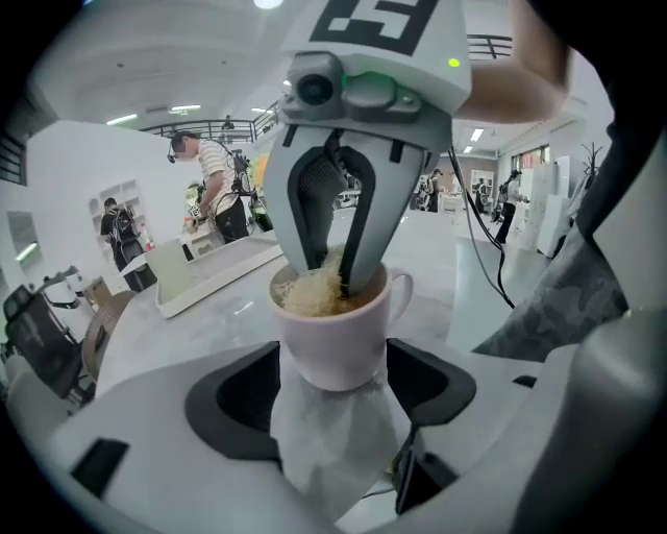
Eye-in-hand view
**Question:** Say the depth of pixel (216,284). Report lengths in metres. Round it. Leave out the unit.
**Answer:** 0.26

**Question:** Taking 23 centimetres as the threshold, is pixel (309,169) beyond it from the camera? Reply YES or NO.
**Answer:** NO

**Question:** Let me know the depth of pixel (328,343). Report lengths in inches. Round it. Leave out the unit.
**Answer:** 3

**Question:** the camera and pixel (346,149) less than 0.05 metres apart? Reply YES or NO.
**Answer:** NO

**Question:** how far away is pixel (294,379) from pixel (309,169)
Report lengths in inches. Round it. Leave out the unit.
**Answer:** 7

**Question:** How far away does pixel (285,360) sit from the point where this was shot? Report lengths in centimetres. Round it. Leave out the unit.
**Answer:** 14

